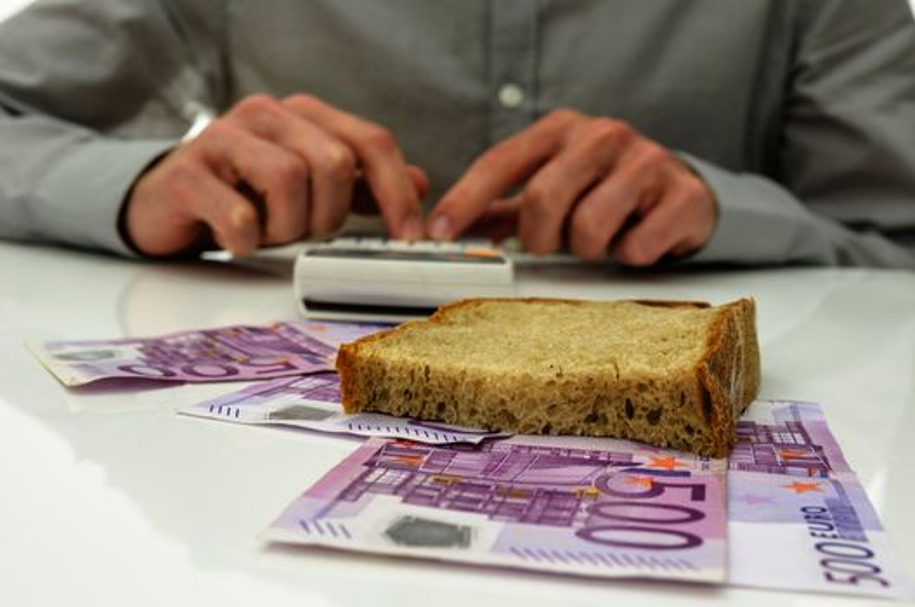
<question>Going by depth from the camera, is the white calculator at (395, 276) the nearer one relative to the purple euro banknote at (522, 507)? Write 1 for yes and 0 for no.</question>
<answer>0</answer>
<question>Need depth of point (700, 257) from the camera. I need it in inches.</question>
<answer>29.8 in.</answer>
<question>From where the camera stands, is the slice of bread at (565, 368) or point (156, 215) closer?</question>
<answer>The slice of bread at (565, 368).</answer>
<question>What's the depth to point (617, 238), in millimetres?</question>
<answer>739 mm.</answer>
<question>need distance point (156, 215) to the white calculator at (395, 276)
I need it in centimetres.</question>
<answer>16.8 cm.</answer>
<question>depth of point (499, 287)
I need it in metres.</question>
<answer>0.623 m.</answer>
